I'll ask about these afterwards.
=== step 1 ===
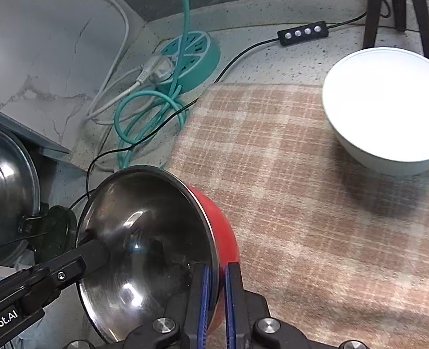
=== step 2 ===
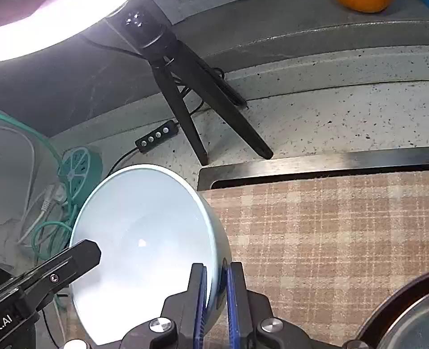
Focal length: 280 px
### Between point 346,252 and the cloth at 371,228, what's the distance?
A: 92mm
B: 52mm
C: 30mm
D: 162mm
C

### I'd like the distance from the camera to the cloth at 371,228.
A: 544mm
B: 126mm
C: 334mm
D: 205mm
D

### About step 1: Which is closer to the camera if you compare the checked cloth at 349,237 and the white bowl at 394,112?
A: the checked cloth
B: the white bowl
B

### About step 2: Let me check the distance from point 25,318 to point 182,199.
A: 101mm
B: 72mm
A

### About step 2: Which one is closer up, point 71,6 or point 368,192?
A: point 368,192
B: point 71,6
B

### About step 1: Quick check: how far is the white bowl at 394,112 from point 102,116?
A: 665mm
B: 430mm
B

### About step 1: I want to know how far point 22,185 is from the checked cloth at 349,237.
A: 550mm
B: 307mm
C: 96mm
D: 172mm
A

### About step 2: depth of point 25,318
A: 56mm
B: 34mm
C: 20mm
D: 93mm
D

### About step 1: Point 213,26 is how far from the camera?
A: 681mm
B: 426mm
B

